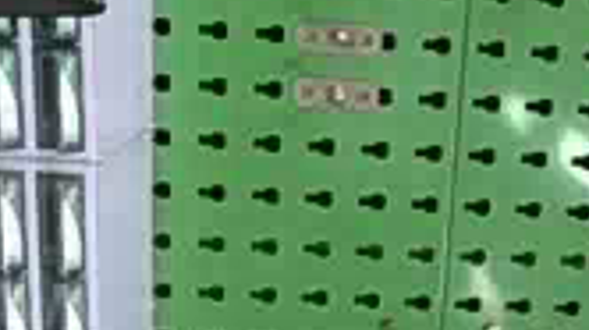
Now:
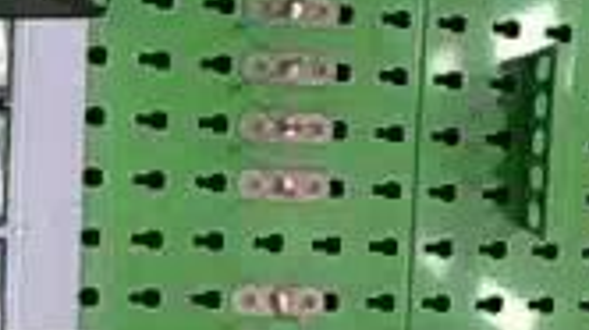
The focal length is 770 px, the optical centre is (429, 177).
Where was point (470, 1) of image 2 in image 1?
out of view
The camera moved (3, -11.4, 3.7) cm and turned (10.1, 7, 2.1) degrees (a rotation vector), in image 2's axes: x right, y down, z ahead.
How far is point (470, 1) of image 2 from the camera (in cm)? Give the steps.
Match in image 1: out of view, so can't triangulate
Depth ~ 74.8 cm
